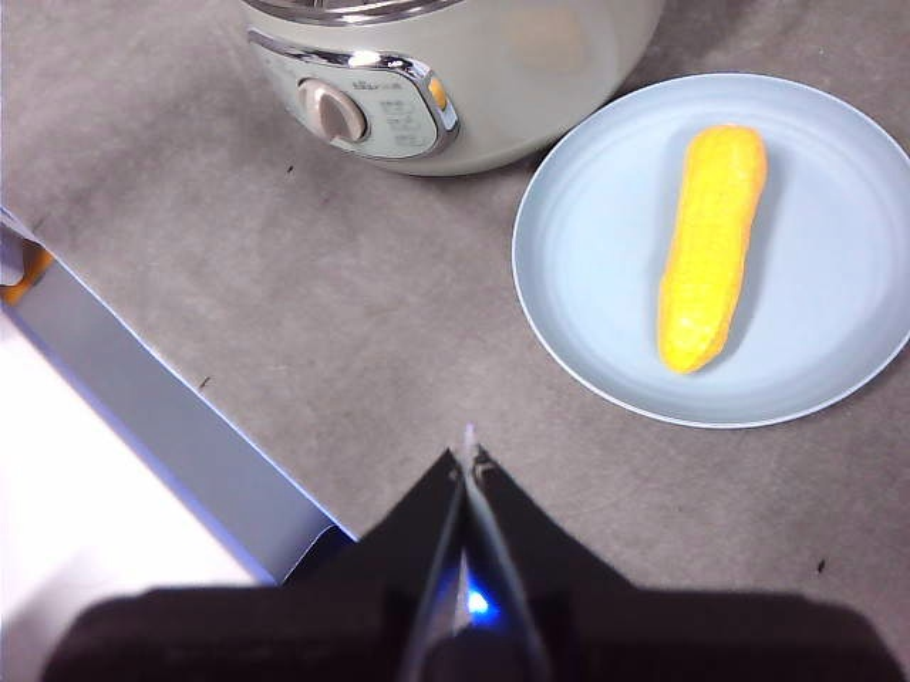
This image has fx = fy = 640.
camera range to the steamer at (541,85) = 0.33 m.
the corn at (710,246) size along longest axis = 0.13 m.
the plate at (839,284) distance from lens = 0.32 m.
